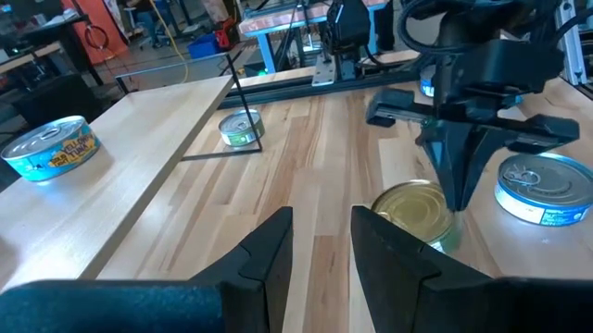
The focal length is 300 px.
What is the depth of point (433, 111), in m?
0.284
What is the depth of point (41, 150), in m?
0.305
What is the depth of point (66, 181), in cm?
30.7
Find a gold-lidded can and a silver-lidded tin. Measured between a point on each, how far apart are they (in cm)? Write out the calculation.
Gold-lidded can: pixel (410, 204), depth: about 31.1 cm
Silver-lidded tin: pixel (544, 186), depth: about 30.9 cm
Difference in the image plane: about 14.0 cm
Depth difference = 31.1 - 30.9 = 0.2 cm
Distance = sqrt(difference in the image plane^2 + depth difference^2) = sqrt(14.0^2 + 0.2^2) = 14.0 cm
